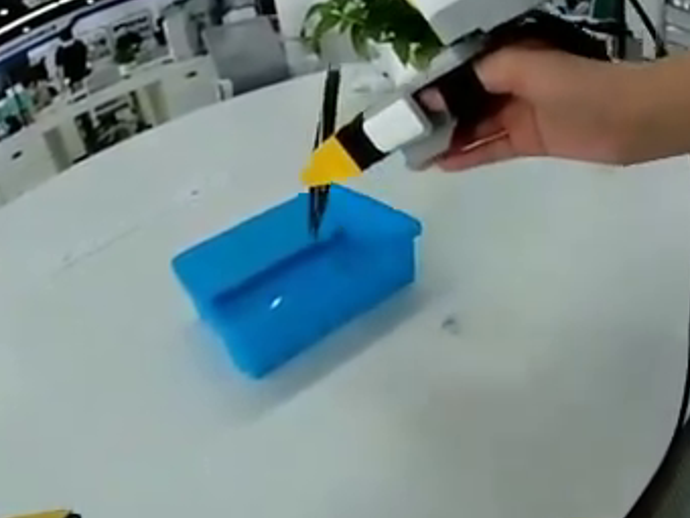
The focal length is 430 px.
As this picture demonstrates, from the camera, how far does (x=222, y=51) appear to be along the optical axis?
222.5 cm

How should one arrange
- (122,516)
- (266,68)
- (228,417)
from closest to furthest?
(122,516) → (228,417) → (266,68)

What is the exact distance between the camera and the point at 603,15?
1.403 meters

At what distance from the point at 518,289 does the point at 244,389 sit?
0.225m

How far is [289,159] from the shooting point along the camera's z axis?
614mm

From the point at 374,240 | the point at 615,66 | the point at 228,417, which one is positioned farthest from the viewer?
the point at 374,240

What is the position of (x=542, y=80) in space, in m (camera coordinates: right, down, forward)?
(0.094, -0.087, 0.176)

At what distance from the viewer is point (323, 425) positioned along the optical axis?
24.9cm

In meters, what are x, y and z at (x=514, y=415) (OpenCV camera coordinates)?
(0.105, 0.093, 0.235)

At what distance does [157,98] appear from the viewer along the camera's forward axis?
2406mm

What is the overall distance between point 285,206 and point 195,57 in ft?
8.254

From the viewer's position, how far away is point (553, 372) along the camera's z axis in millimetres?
255

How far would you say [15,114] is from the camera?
3710 mm

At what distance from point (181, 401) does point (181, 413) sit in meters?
0.011

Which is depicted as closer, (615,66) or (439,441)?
(615,66)

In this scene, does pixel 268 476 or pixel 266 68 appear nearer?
pixel 268 476

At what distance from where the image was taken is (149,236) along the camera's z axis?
493mm

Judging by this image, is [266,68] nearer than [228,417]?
No

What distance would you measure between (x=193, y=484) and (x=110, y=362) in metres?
0.155

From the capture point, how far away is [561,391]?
0.794ft

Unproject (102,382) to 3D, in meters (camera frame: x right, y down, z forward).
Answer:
(-0.200, 0.098, 0.300)

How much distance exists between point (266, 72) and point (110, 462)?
253.3 cm

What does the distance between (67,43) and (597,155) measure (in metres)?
5.602
